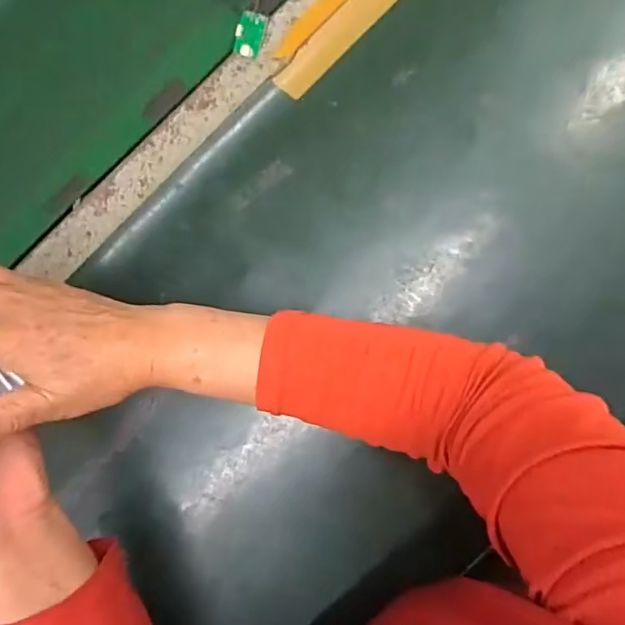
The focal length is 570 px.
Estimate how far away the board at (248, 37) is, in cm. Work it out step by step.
Endpoints: (255, 11), (243, 57)
True size ≈ 3.6 cm
Apparent size = √((255 − 243)² + (57 − 11)²) = 48 px
Distance = focal length × true size ÷ apparent size = 570 × 3.6 ÷ 48 = 42.8 cm
